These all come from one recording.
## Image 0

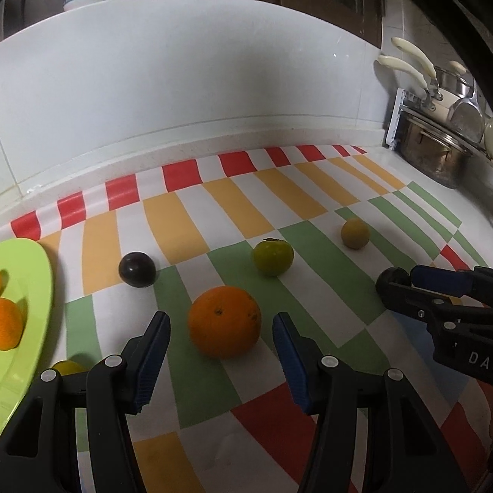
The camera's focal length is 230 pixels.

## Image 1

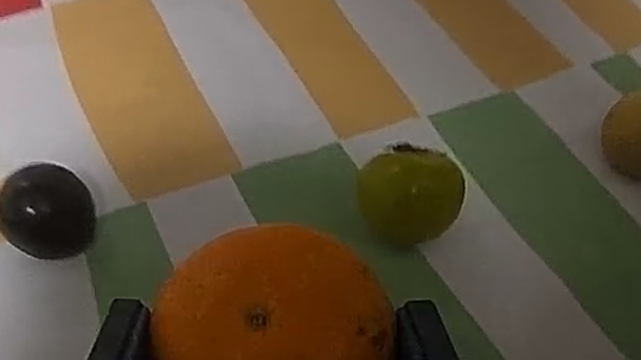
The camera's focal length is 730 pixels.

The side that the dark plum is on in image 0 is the left.
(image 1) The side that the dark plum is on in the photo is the left.
